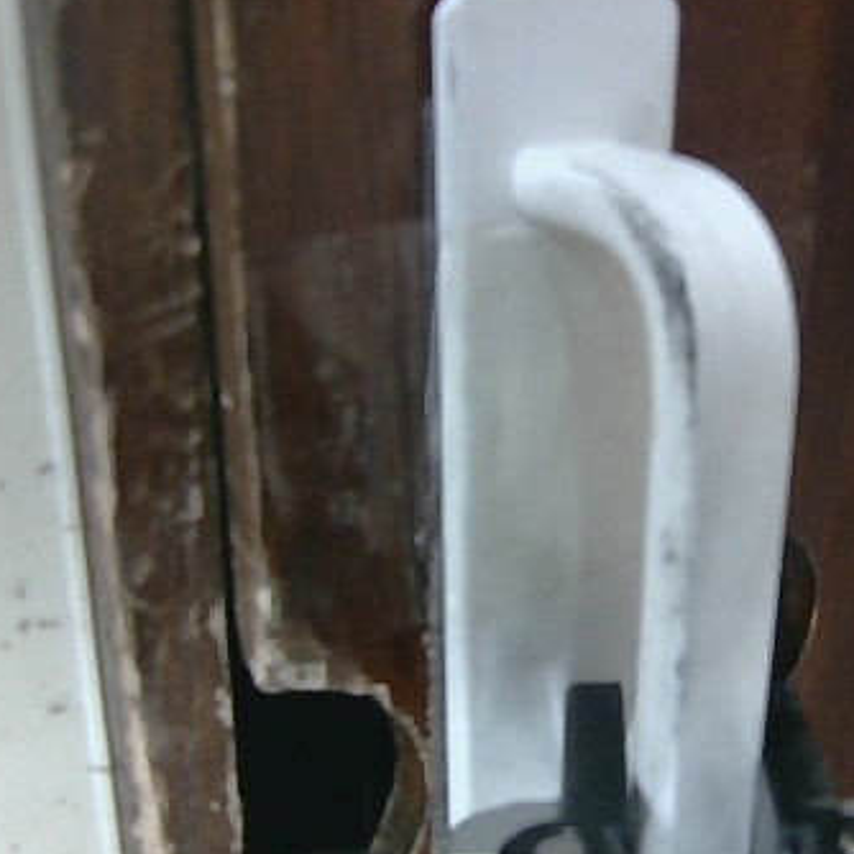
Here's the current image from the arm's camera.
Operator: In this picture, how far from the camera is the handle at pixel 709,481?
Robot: About 119 millimeters.
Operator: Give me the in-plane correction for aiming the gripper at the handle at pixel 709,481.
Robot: Right 0 millimeters, up 43 millimeters.
